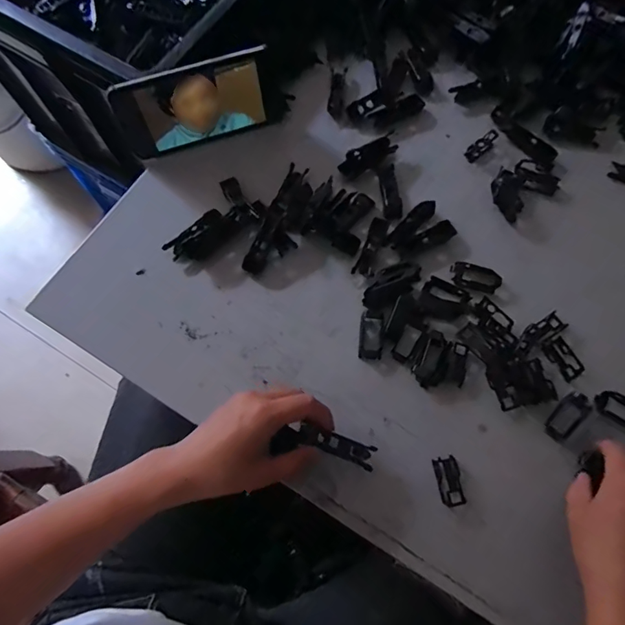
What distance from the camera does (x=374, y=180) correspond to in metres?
0.49

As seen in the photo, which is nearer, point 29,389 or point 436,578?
point 436,578

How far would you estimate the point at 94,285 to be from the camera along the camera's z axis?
450 millimetres

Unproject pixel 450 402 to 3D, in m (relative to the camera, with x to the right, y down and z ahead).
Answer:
(0.129, 0.083, 0.417)

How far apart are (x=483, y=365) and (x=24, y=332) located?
1.00 metres

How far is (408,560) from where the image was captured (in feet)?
1.25

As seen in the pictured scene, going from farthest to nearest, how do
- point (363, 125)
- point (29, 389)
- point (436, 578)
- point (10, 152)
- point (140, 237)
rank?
point (10, 152) > point (29, 389) > point (363, 125) > point (140, 237) > point (436, 578)

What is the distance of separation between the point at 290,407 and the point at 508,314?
0.777 ft

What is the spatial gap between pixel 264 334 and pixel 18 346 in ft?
2.74

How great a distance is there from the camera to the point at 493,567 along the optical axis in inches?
14.79

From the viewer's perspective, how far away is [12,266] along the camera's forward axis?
1126 millimetres

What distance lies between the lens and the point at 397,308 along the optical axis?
43.5 centimetres

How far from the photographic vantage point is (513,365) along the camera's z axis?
420 mm

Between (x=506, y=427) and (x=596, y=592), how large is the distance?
0.14 metres

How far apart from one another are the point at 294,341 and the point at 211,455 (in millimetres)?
142

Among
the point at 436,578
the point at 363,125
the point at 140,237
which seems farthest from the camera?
the point at 363,125

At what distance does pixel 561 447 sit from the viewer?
0.40 m

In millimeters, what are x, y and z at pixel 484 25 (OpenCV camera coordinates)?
(203, -338, 527)

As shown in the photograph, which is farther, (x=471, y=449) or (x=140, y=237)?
(x=140, y=237)

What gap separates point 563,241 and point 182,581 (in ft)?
1.78

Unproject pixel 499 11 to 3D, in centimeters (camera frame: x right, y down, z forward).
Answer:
(22.0, -35.2, 52.4)

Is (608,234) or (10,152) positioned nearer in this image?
(608,234)

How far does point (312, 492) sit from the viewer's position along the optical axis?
0.38 meters
